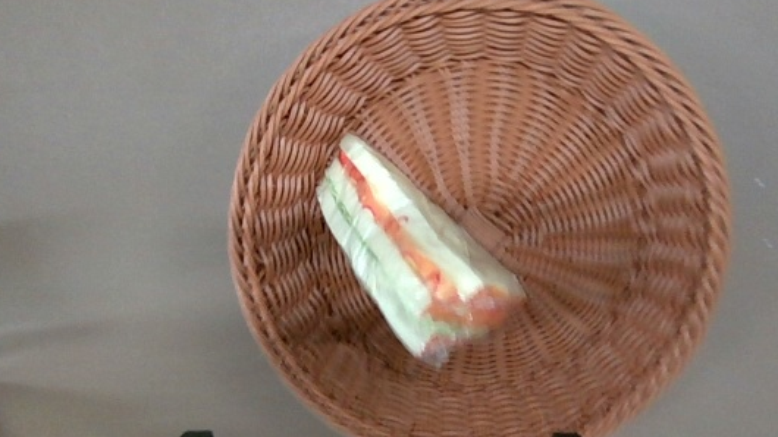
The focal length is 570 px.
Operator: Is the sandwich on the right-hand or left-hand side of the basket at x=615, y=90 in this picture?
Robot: Left.
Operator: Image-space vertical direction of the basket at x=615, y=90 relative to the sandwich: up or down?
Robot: Up.
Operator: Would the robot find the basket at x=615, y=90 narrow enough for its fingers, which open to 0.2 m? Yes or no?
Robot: No.
